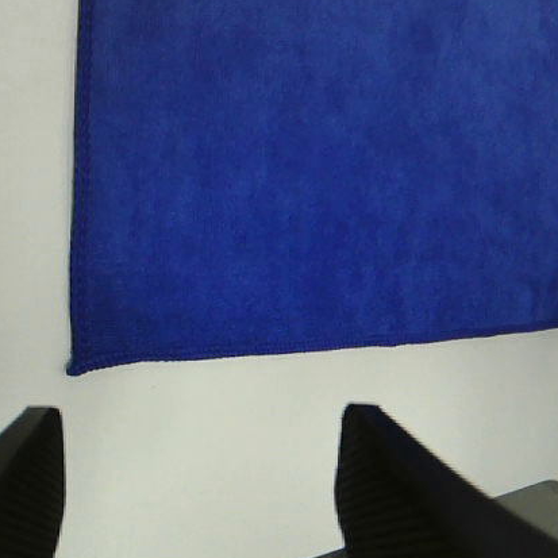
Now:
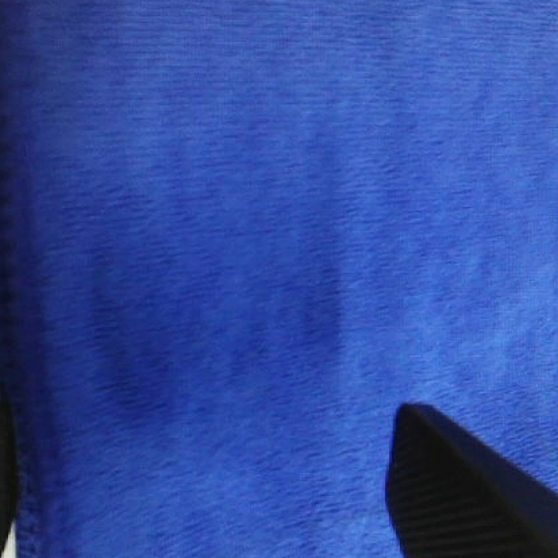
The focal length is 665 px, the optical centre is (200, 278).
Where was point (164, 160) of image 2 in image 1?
out of view
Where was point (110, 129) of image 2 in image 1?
out of view
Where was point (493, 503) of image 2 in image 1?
on the gripper
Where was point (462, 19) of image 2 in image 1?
out of view
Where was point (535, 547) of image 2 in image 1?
on the gripper
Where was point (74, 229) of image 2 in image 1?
out of view
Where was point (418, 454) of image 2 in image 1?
on the gripper
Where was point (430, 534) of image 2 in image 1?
on the gripper
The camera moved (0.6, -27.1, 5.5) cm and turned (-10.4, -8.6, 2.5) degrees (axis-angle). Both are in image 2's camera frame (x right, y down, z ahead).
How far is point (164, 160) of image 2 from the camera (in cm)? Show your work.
Match in image 1: out of view, so can't triangulate
Estimated depth: about 12.4 cm
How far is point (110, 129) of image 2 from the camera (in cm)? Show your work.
Match in image 1: out of view, so can't triangulate
Estimated depth: about 11.9 cm
